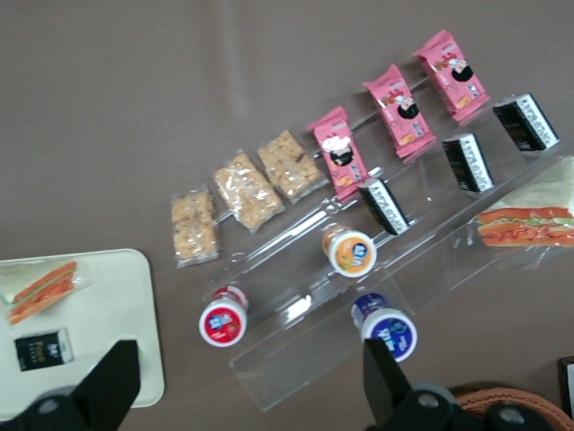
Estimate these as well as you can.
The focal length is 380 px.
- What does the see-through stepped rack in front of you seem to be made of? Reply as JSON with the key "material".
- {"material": "clear plastic"}
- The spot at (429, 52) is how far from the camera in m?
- roughly 0.546 m
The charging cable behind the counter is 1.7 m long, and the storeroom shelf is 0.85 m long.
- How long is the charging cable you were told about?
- The charging cable is 1.7 m long.
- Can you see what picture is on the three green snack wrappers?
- The three wrappers with a cartoon figure on them are pink, not green.
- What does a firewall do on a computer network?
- A firewall filters network traffic, blocking connections that its rules don't allow.
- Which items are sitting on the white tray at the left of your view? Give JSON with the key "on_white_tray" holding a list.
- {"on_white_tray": ["wrapped sandwich", "small black packet"]}
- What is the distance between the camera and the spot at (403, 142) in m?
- roughly 0.554 m
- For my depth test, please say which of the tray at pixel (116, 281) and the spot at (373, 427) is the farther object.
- the tray at pixel (116, 281)
